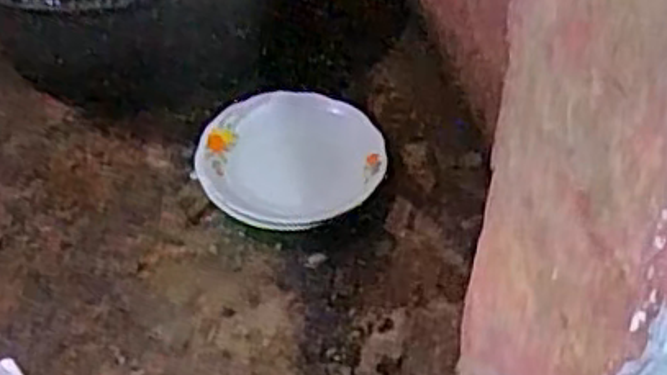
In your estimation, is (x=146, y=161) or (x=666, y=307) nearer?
(x=666, y=307)

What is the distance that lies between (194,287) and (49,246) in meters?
0.175

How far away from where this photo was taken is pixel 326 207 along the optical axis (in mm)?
1090

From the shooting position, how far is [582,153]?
33.0 centimetres

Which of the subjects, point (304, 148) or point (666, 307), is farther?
point (304, 148)

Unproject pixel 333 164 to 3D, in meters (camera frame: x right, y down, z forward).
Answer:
(0.000, -0.026, 1.111)

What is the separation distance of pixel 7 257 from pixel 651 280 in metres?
0.877

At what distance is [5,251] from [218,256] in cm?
23.3

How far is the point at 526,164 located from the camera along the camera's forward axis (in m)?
0.378

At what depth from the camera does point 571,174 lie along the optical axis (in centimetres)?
34.3

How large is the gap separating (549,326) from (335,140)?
29.49 inches

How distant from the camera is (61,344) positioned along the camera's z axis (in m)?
0.974

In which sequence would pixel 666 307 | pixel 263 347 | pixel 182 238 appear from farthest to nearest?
pixel 182 238, pixel 263 347, pixel 666 307

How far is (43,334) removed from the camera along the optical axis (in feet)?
3.214

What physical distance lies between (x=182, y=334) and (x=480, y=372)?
0.546 m

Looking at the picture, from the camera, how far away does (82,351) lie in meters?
0.966

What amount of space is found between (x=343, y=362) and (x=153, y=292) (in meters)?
0.220

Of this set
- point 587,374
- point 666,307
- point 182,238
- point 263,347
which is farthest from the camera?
point 182,238

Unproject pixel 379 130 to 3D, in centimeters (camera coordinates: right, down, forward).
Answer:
(5.3, -6.6, 113.2)

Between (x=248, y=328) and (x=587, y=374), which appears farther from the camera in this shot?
(x=248, y=328)

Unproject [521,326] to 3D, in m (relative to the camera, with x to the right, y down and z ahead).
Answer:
(0.083, 0.061, 0.423)

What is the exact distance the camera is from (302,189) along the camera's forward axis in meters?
1.094

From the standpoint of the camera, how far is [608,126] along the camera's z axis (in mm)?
310
